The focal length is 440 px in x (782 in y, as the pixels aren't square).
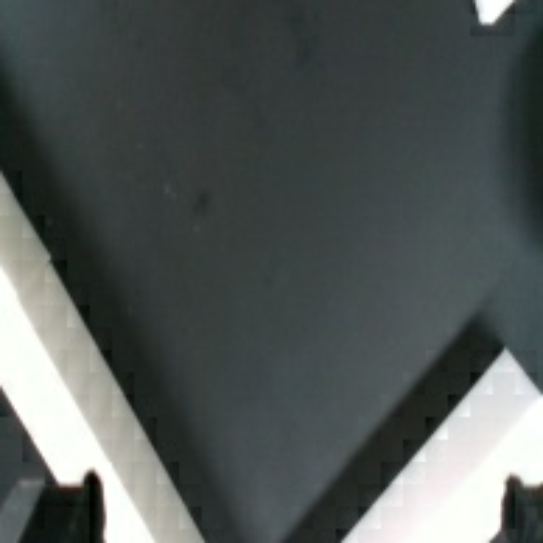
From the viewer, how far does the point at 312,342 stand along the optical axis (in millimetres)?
210

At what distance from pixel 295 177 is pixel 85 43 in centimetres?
9.4

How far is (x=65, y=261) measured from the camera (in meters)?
0.200

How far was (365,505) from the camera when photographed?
22.4cm

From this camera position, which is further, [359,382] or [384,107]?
[359,382]

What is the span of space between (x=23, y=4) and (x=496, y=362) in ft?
0.742

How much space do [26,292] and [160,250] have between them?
0.177 ft

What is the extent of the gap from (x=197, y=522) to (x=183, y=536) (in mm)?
16

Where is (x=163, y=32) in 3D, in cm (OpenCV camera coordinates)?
(-4.5, -5.6, 18.6)

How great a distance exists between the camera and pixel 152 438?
215mm

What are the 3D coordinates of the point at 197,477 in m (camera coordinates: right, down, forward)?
(-0.037, 0.057, 0.219)

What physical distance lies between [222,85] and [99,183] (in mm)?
60

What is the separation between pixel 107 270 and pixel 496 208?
17.8 cm

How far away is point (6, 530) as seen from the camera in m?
0.070

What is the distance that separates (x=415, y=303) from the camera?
0.681 feet

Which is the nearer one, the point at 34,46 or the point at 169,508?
the point at 34,46

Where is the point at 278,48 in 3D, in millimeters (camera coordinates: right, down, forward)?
(3, -53, 188)

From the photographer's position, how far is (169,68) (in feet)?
0.619

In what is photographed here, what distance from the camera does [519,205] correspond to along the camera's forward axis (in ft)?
0.662

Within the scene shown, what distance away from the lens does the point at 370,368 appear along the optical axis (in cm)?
21.3
